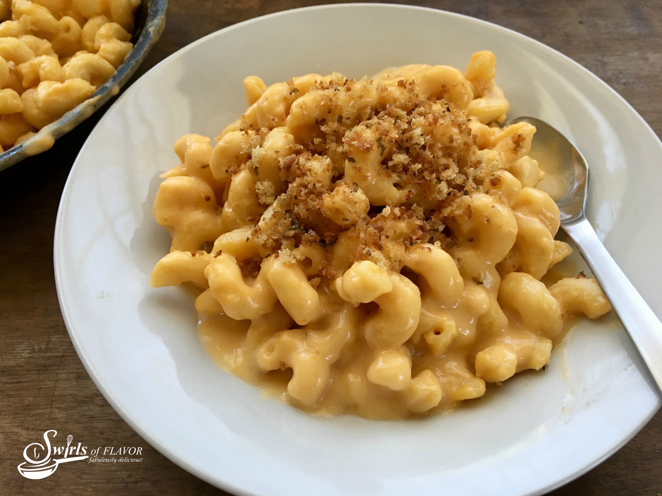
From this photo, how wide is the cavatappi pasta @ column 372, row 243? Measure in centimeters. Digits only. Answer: 14.5
